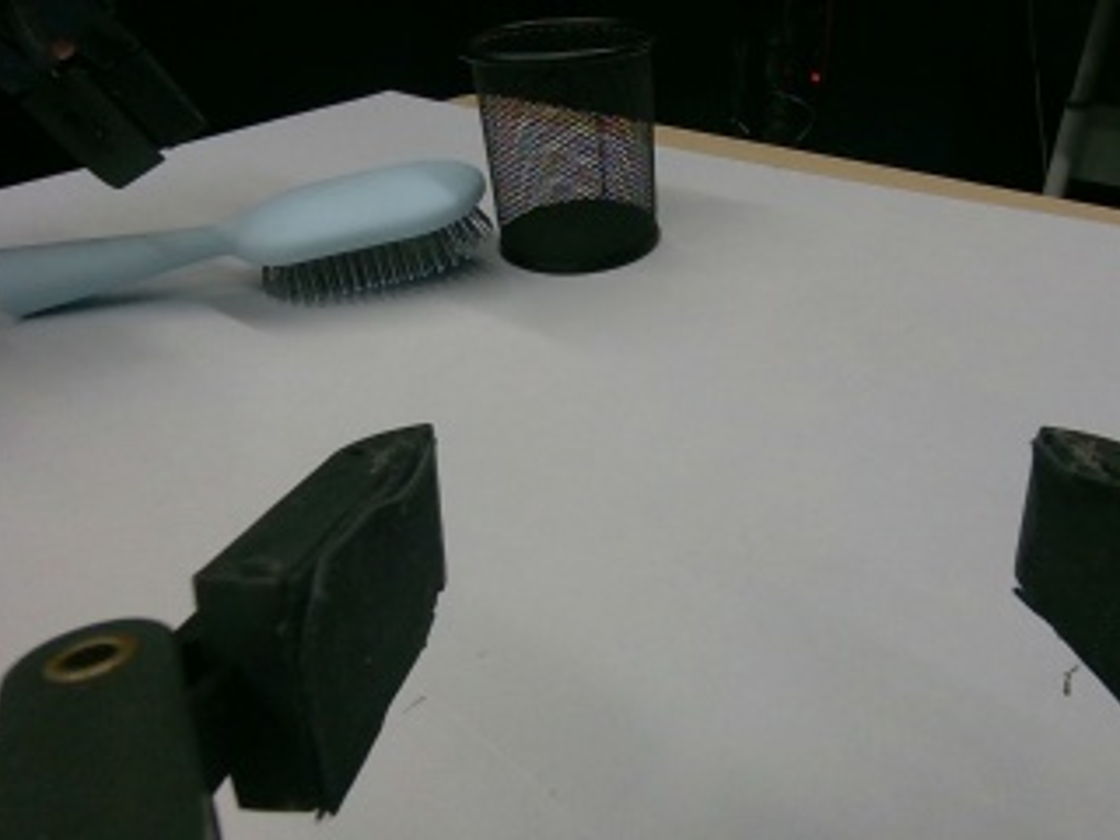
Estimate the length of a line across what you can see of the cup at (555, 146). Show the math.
Actual size ≈ 7.5 cm
Edge pixels: (487, 151), (651, 140)
Size in the image = √((651 − 487)² + (151 − 140)²) = 164 px
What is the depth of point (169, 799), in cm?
4.4
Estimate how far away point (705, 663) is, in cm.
18.8
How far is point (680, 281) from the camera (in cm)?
35.6
